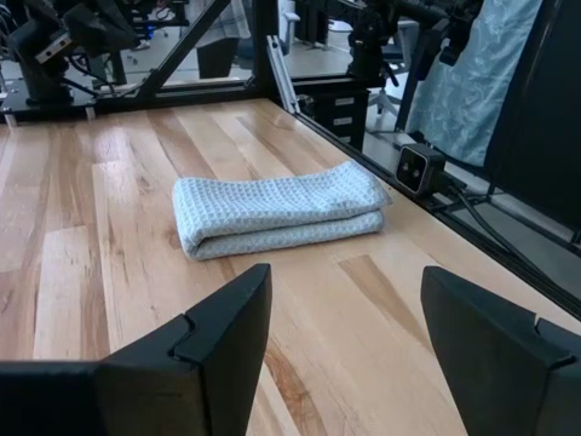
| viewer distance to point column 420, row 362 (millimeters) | 240 |
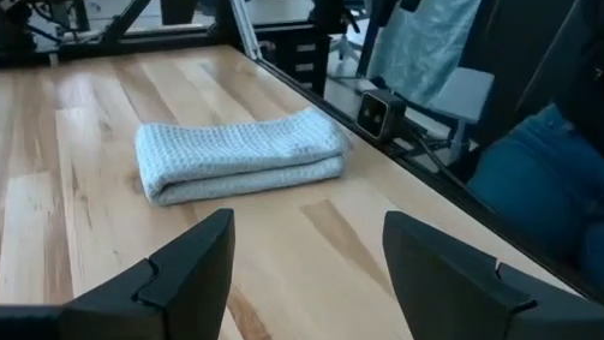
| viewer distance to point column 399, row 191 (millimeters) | 362 |
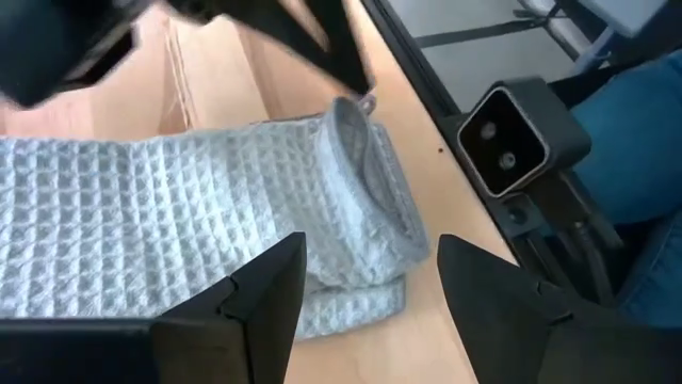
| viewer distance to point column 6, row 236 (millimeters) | 134 |
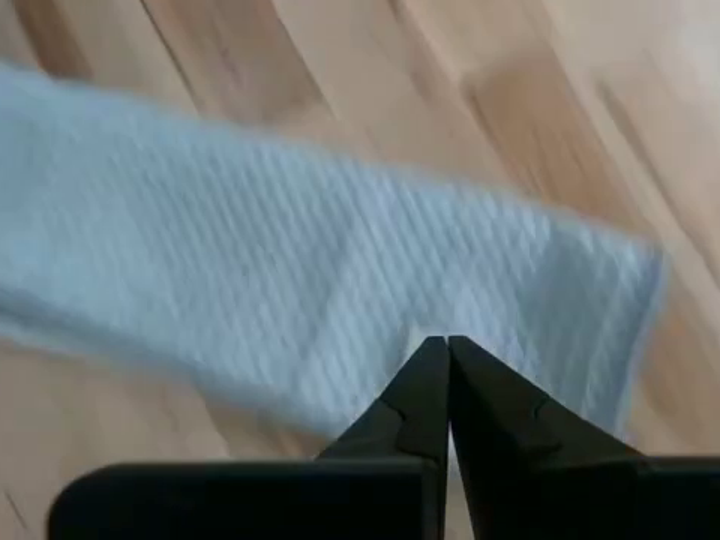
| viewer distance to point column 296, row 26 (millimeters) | 184 |
